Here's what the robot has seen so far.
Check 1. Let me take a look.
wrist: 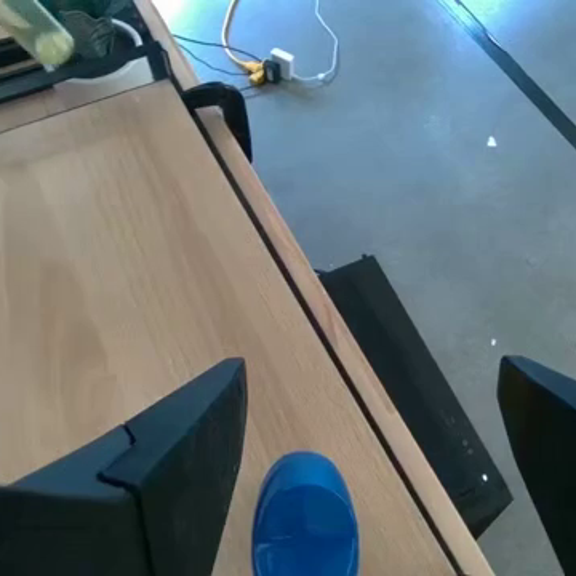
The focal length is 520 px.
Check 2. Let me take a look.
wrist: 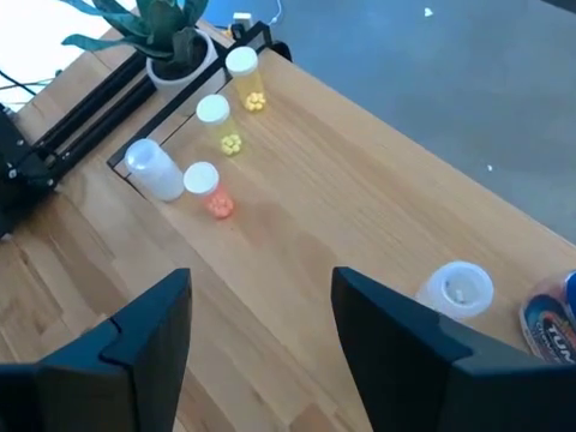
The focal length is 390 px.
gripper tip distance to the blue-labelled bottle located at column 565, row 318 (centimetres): 19.5
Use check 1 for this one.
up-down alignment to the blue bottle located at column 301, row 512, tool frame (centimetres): 8.9 down
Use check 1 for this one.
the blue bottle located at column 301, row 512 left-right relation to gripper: left
